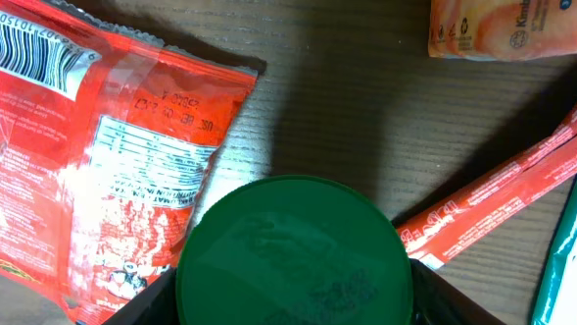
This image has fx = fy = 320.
(1) If the green lid is to end up where the barcode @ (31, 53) is now, must it go left or right in the camera view?
Options: left | right
Solution: left
(2) Pushing the red snack bag @ (110, 111) from its left side in the image, would it travel toward the middle or the edge of the photo?
Options: the edge | the middle
Solution: the middle
(3) Would it be incorrect to say the pale green packet @ (567, 318) sits farther from the lens than the green lid?
Options: yes | no
Solution: no
(4) Turned a quarter turn counterclockwise, would the green lid sit above the pale green packet @ (567, 318) in the picture?
Options: yes | no
Solution: no
(5) If the gripper slid straight sideways into the barcode, which side of the barcode, as the camera sees it, would take the hit, left or right?
Options: right | left
Solution: right
(6) If a cord tied at the lens exactly reached the green lid, would it be too short for the pale green packet @ (567, 318)?
Options: yes | no
Solution: yes
